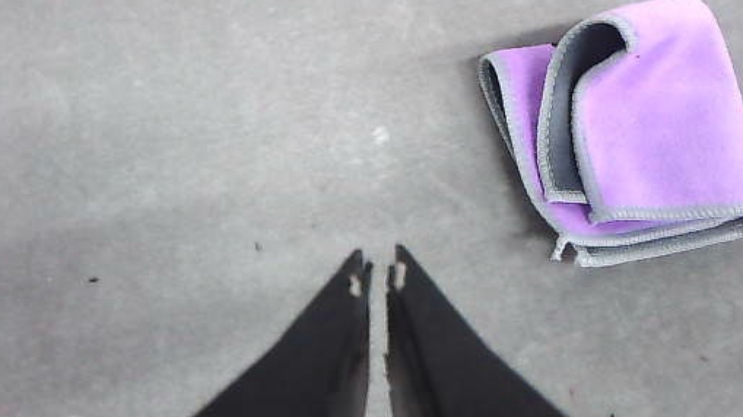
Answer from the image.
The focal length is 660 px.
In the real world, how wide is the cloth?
About 126 mm.
